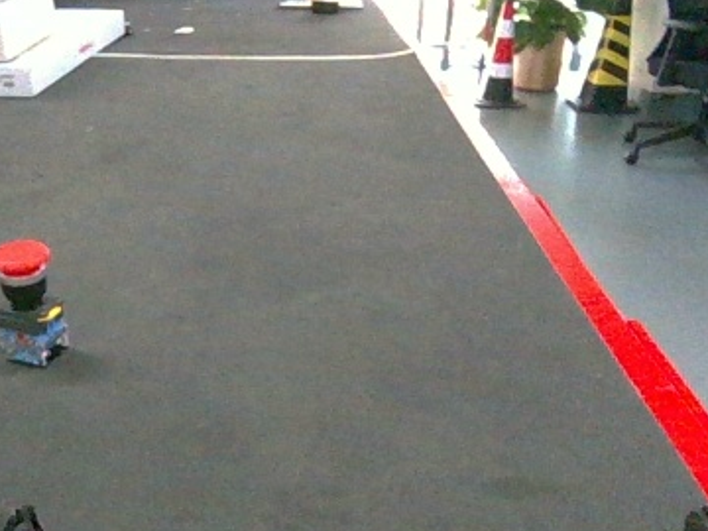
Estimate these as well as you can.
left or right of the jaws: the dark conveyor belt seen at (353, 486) Right, as far as I can tell.
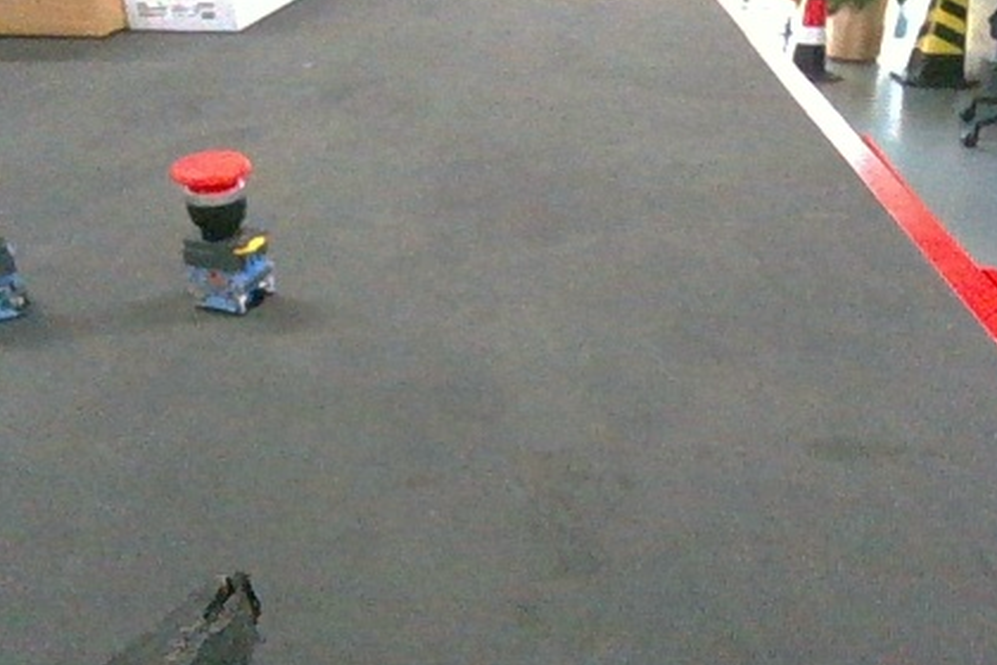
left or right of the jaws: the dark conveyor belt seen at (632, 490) Right, as far as I can tell.
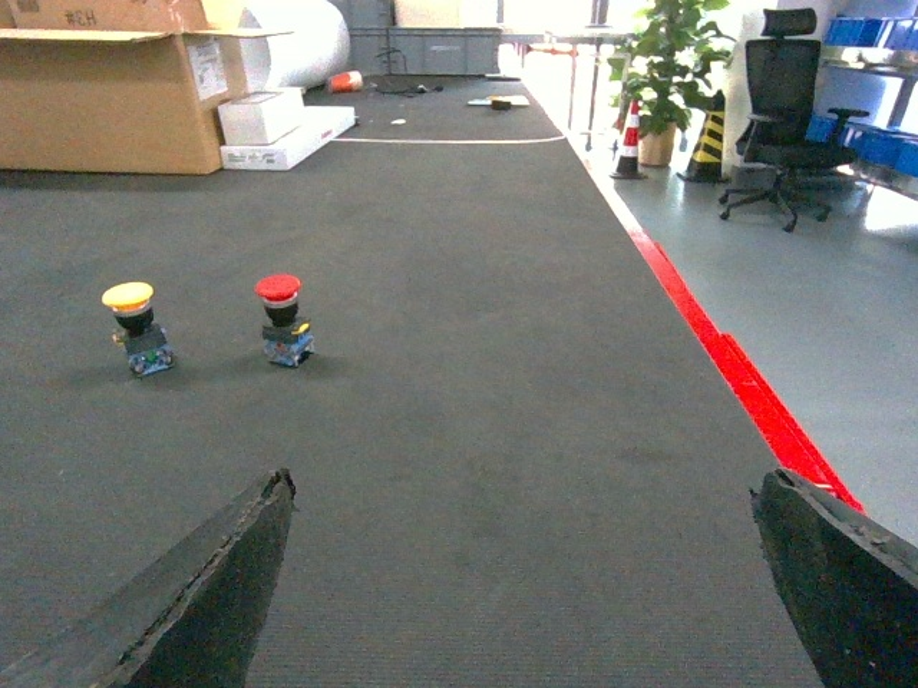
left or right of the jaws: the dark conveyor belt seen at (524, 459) Right, as far as I can tell.
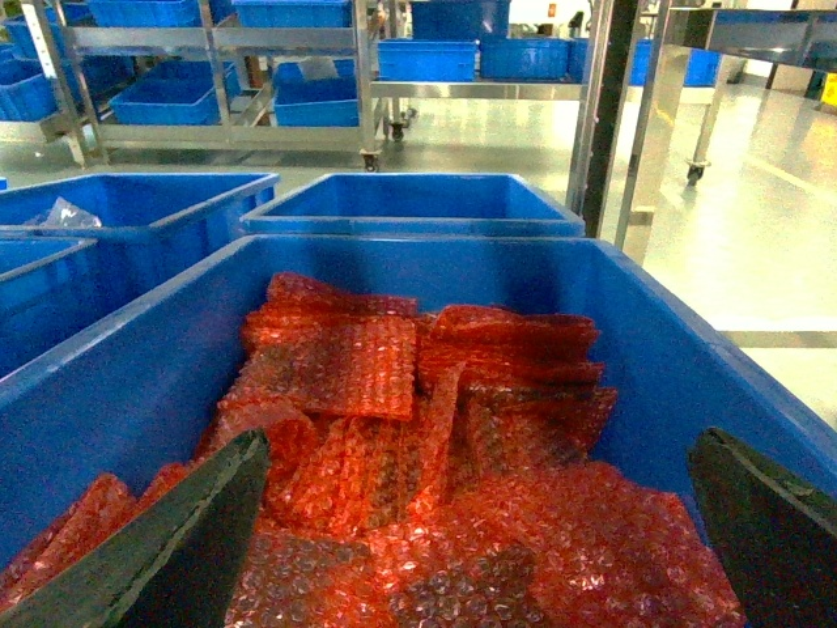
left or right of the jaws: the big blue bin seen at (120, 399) Left, as far as I can tell.
